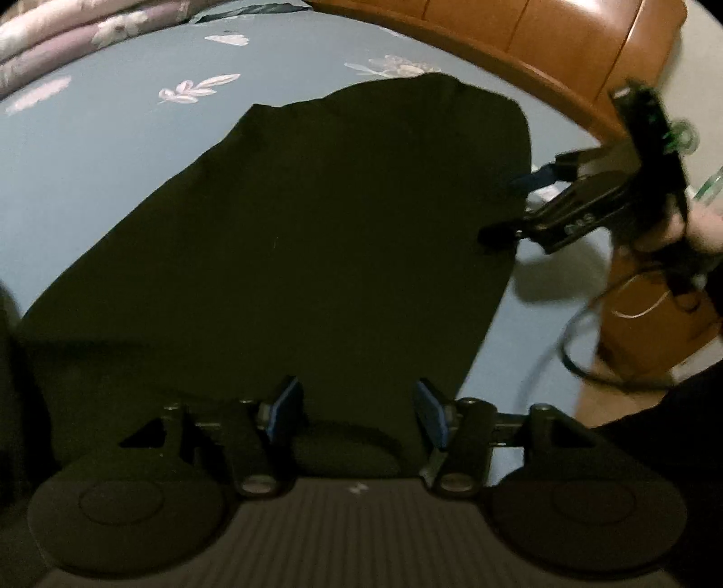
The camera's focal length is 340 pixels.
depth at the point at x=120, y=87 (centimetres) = 32
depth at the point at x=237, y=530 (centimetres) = 5
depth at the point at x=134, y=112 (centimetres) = 28
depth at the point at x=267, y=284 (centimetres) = 18
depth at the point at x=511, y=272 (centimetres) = 23
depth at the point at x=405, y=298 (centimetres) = 19
